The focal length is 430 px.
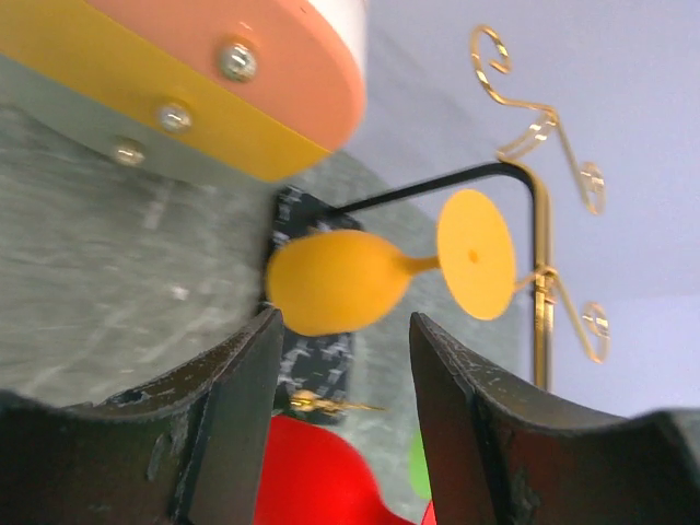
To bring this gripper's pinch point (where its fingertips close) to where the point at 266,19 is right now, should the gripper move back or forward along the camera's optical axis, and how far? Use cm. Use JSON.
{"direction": "forward", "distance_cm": 6.6}

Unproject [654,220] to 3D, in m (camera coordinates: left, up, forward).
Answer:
(-0.464, 0.068, 0.643)

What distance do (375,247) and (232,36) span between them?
0.152m

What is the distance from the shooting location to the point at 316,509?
0.799 feet

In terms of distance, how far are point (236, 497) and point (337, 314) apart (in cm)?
22.3

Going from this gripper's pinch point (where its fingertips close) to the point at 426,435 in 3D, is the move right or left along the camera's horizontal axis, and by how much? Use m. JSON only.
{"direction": "right", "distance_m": 0.019}

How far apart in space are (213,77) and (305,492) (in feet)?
0.821

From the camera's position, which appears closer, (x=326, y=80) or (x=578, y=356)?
(x=326, y=80)

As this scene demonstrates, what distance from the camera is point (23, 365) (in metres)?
0.310

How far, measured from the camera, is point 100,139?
0.329 metres

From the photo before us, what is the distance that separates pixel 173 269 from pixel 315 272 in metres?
0.172

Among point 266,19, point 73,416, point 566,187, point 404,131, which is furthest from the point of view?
point 566,187

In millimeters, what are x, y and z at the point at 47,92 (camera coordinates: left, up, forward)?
(198, 113, 277)

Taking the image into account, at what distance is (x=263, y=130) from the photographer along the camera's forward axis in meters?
0.302

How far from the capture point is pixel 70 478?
1.67 inches

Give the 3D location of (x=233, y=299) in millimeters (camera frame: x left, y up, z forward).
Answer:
(120, -35, 447)

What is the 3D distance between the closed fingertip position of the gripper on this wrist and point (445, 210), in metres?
0.108

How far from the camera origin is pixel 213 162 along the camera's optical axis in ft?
1.145

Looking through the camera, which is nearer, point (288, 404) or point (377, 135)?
point (288, 404)

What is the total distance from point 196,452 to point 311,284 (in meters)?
0.243

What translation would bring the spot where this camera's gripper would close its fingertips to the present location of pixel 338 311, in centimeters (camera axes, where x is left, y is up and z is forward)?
(0.9, -1.4, 16.1)

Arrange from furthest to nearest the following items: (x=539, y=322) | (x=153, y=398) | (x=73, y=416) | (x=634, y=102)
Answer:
(x=634, y=102)
(x=539, y=322)
(x=153, y=398)
(x=73, y=416)

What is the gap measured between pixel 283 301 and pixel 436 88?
1.043 feet

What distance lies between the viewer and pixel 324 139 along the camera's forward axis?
31.3cm

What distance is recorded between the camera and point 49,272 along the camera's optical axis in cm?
33.0

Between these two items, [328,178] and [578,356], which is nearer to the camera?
[328,178]

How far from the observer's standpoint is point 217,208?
0.448 metres
